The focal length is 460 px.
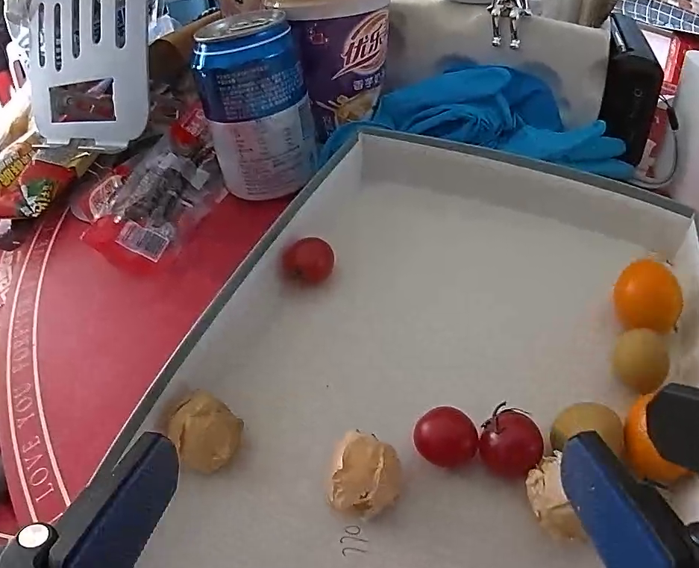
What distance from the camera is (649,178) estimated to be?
0.856 ft

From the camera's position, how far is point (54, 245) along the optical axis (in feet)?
0.93

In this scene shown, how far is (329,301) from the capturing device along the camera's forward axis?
21.5 cm

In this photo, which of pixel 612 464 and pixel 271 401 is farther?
pixel 271 401

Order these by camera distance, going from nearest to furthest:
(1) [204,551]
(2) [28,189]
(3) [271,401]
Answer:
(1) [204,551] < (3) [271,401] < (2) [28,189]

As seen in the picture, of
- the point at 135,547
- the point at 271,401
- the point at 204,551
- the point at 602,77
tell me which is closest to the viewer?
the point at 135,547

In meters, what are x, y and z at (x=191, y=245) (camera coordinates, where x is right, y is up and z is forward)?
(-0.094, 0.023, 0.261)

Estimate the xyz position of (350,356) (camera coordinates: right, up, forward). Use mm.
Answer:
(0, -31, 194)

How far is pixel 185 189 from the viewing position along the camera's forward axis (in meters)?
0.28

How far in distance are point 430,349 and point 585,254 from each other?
105 mm

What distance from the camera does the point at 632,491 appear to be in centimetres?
6.9

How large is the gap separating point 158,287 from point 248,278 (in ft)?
0.26

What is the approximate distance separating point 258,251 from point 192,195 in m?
0.11

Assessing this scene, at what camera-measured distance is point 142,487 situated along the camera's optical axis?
3.25 inches

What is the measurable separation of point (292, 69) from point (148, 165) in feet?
0.39

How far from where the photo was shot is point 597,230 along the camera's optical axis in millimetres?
231

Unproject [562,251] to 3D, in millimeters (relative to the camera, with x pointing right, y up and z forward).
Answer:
(112, 18, 224)

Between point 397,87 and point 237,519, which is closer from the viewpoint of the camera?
point 237,519

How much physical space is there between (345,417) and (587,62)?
25.2 cm

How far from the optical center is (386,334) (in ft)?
0.65

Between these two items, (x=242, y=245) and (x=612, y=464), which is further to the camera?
(x=242, y=245)

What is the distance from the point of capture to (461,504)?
145mm

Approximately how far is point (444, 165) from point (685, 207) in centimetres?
13.9
